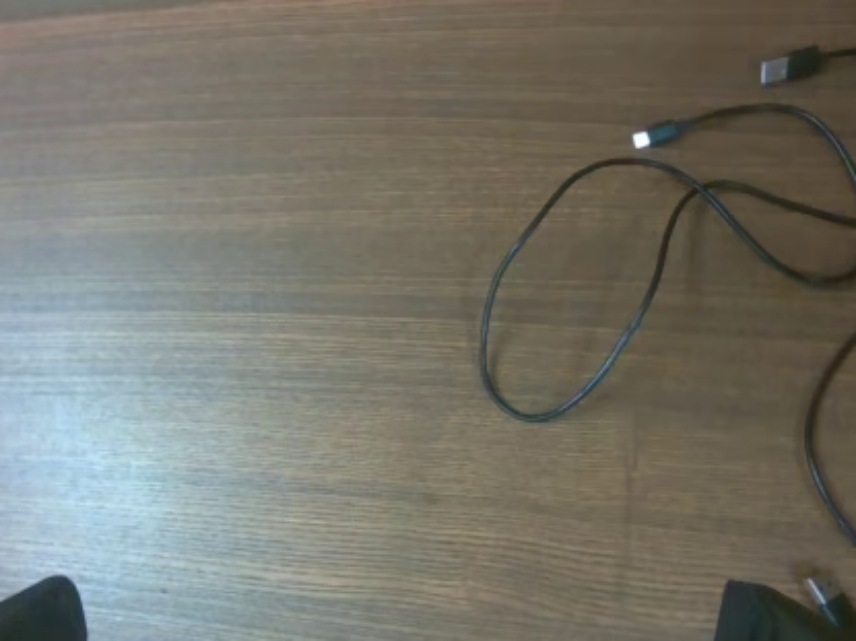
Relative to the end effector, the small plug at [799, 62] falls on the right.
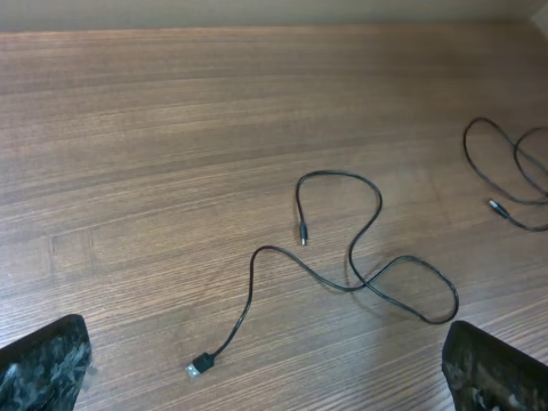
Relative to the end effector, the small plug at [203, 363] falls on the left.
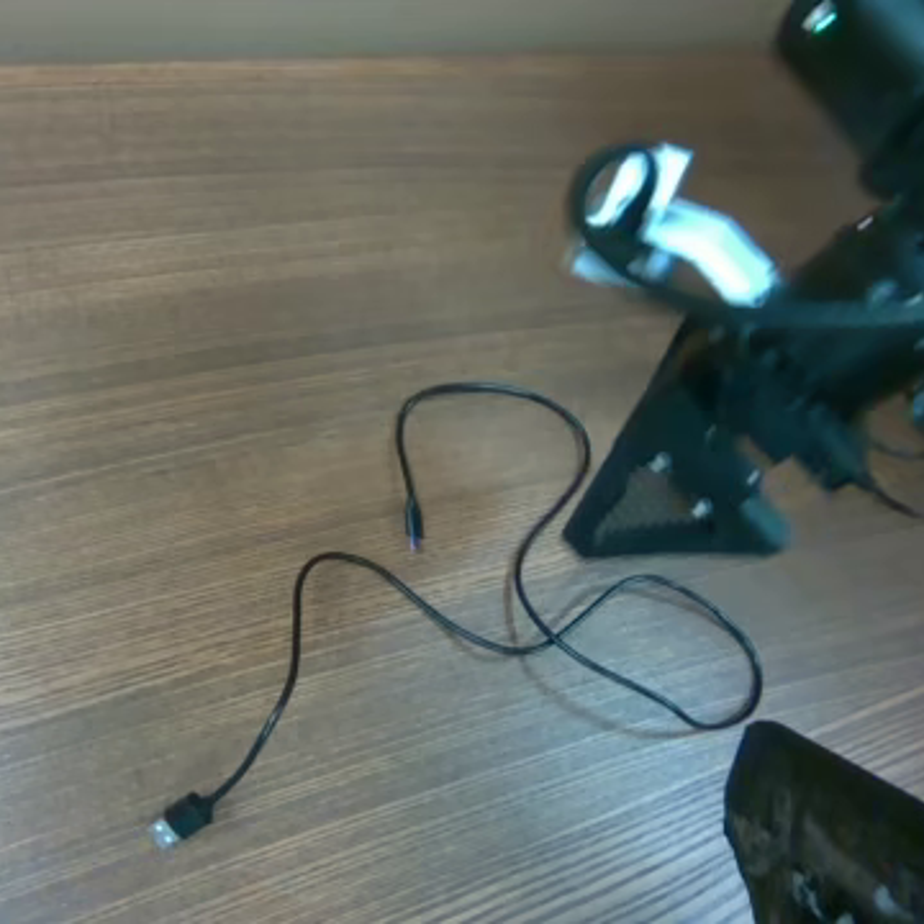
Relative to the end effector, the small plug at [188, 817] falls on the left.
